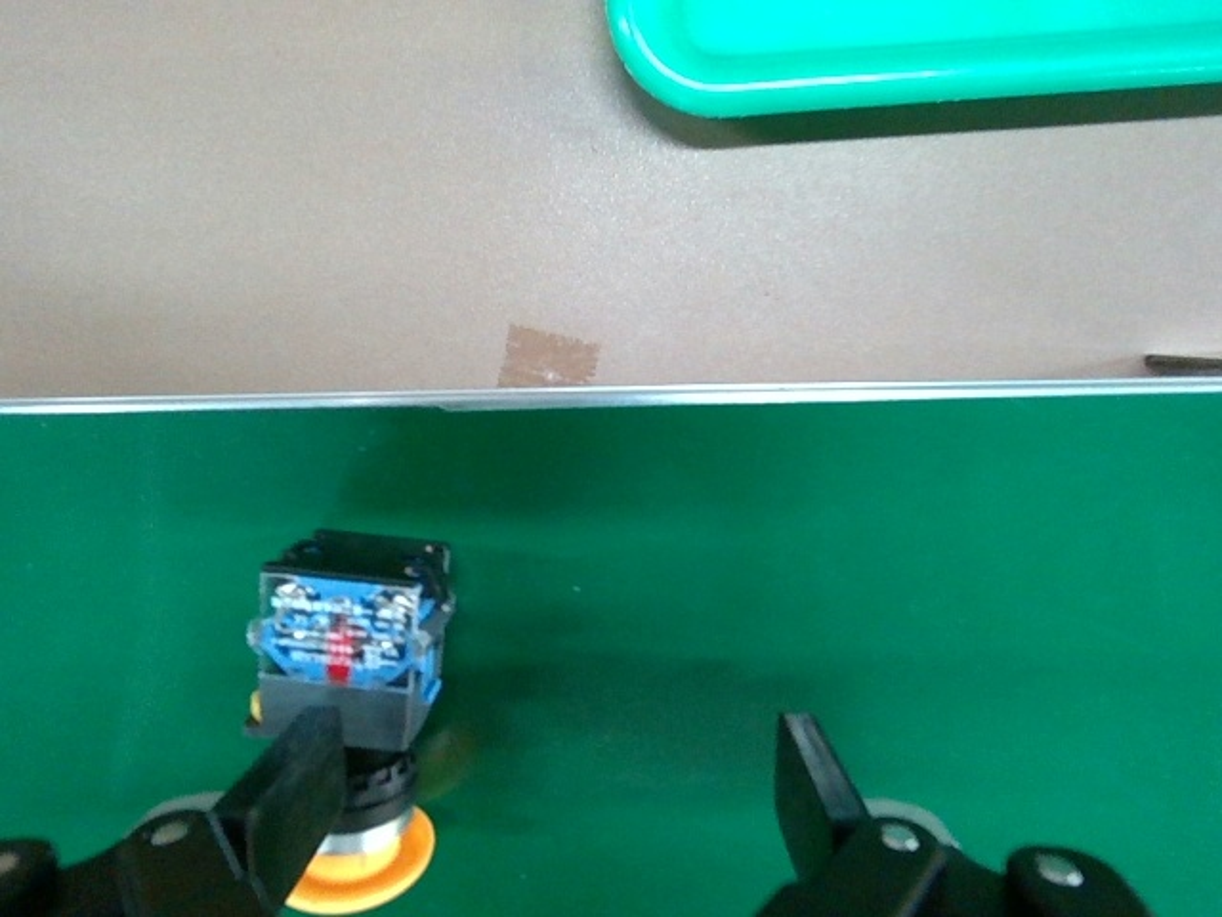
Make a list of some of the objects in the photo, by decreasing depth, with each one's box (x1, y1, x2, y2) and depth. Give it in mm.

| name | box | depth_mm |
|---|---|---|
| brown tape piece | [498, 325, 600, 388] | 235 |
| green plastic tray | [607, 0, 1222, 117] | 207 |
| green plastic tray | [0, 395, 1222, 917] | 173 |

